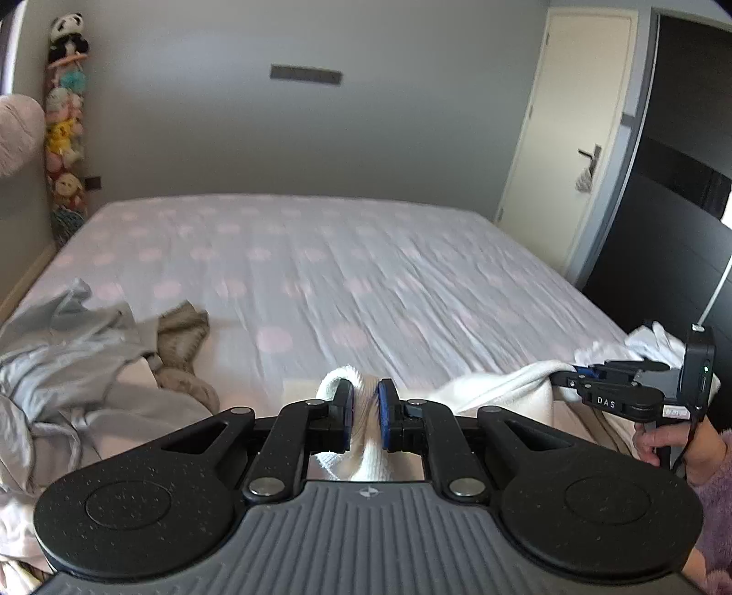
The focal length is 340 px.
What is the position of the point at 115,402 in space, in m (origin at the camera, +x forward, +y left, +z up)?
(0.319, 0.304, -0.116)

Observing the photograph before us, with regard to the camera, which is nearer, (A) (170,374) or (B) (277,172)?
(A) (170,374)

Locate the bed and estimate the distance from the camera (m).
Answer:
(348, 275), 0.864 m

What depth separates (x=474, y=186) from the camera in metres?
2.41

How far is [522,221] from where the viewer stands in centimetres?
241.7

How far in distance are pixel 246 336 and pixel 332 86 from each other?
1.76 meters

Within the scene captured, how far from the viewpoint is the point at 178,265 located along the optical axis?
0.75 metres

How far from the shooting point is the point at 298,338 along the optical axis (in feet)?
2.06

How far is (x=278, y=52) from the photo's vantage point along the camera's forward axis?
4.934ft

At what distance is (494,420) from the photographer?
0.09 m

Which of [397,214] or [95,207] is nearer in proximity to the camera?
[397,214]

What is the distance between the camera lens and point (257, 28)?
1370 mm

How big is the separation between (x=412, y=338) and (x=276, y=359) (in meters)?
0.28

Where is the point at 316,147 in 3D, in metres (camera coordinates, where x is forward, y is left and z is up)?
(1.902, 0.310, 0.963)

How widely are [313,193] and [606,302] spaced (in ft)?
6.55

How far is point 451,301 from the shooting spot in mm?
852

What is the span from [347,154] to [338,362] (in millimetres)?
1738

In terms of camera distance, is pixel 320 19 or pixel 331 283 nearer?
pixel 331 283
